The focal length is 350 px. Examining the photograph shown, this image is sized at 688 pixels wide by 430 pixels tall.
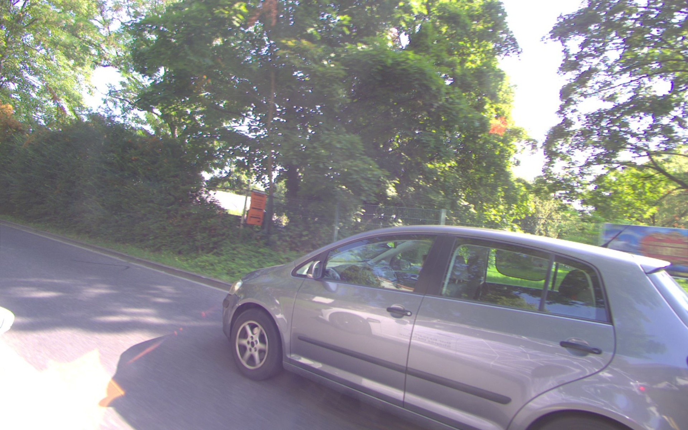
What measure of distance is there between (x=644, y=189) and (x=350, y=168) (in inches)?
595

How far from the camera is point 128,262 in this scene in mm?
8721

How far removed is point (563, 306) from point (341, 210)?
613 centimetres

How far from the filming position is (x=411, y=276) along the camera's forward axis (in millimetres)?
4043

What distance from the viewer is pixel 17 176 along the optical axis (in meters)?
14.2

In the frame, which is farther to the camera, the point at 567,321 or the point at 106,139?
the point at 106,139

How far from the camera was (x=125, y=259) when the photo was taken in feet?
29.1

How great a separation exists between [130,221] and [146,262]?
7.24 feet

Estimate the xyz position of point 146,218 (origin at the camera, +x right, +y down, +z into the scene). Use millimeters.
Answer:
(-5598, -171, 9910)

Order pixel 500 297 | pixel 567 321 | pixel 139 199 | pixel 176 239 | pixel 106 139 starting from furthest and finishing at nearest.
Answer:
pixel 106 139
pixel 139 199
pixel 176 239
pixel 567 321
pixel 500 297

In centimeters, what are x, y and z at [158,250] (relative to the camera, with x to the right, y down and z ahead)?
(-512, 68, 970)

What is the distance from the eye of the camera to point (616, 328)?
2634 mm

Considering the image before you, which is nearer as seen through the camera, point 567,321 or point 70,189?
point 567,321

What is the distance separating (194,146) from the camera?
31.0 feet

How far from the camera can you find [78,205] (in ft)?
38.2

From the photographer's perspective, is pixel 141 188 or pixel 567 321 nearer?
pixel 567 321

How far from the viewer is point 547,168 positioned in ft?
56.3

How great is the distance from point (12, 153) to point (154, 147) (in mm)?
9058

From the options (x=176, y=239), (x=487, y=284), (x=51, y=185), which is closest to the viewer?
(x=487, y=284)

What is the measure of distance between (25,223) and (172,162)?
842 cm

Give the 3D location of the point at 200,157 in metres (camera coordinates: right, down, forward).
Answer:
(-4.46, -2.01, 10.90)

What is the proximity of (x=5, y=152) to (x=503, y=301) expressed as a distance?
20321 millimetres

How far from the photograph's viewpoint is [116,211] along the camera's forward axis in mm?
10599
